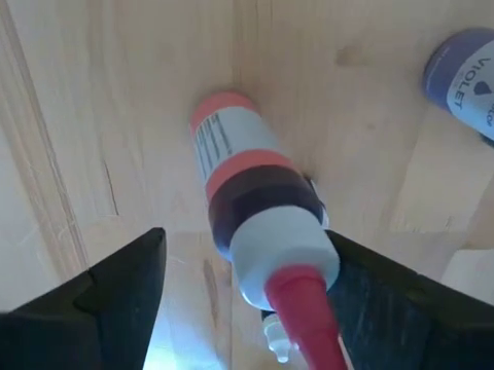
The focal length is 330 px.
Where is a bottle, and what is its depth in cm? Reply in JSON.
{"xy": [271, 239], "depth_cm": 8.1}
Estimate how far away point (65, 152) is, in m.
0.174
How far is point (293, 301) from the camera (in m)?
0.073
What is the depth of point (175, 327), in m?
0.256
